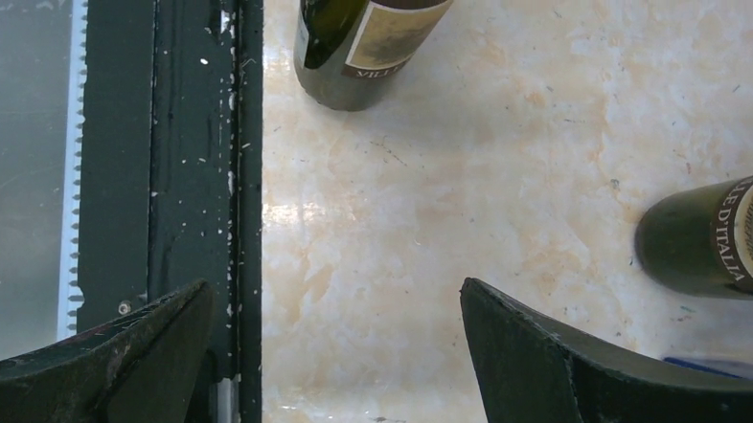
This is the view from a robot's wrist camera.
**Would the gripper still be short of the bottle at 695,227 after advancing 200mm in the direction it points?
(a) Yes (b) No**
(b) No

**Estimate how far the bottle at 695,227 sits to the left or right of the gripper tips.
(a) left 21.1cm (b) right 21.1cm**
(b) right 21.1cm

